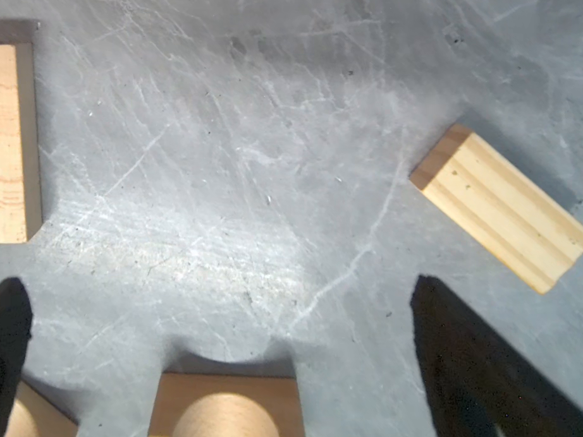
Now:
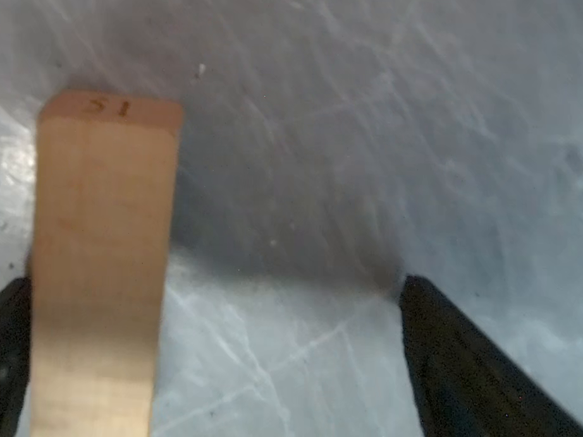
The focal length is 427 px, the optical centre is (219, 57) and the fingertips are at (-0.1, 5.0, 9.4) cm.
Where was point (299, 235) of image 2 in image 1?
[103, 108]
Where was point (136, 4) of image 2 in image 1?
out of view
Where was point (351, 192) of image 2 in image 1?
[124, 79]
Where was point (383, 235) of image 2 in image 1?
[147, 102]
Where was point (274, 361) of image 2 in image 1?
[105, 188]
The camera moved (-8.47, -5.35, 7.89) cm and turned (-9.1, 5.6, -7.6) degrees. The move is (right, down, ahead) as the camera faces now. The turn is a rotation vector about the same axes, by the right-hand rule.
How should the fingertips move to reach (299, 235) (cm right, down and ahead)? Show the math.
Same point in image 1: (103, 108)
Lens distortion: small
Corrected for the turn = (103, 108) rotated by (9.1, -5.6, 7.6) degrees = (56, 22)
Disparity in x = 56 - 299 = -243 px
Pixels from centre = 56 - 219 = -163 px
Depth = (focal length * move right - pixels from centre * move ahead) / disparity = (427 * (-8.47) - (-163) * 7.89) / (-243) = (-3616.69 - (-1286.07)) / (-243) = -2330.62 / (-243) = 9.6 cm
Right of the camera ~ 1.8 cm
Down from the camera ~ 3.8 cm
From the fingertips = (right, down, depth) - fingertips = (1.8, 3.8, 9.6) - (-0.1, 5.0, 9.4) = (1.9, -1.2, 0.2) cm
Would the fingertips close on that exact spot? maybe
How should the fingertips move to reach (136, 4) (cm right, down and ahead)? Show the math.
Same point in image 1: out of view, so can't triangulate
Estimated depth ~ 8.3 cm
Right of the camera = (x - centre x) * depth / focal length = (136 - 219) * 8.3 / 427 = -1.6 cm
Down from the camera = (y - centre y) * depth / focal length = (4 - 57) * 8.3 / 427 = -1.0 cm
From the fingertips = (right, down, depth) - fingertips = (-1.6, -1.0, 8.3) - (-0.1, 5.0, 9.4) = (-1.5, -6.0, -1.1) cm
Would the fingertips close on that exact spot? no
